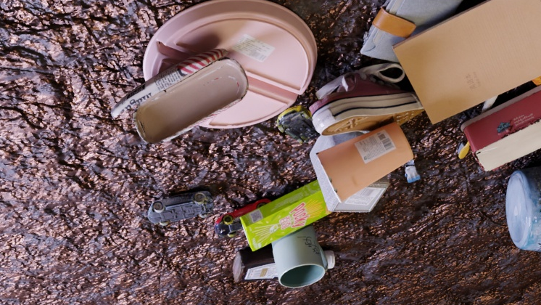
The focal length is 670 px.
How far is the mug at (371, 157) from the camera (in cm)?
93.8
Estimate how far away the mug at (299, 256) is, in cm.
120.5
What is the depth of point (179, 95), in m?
0.775
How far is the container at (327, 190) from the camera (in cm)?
104.3
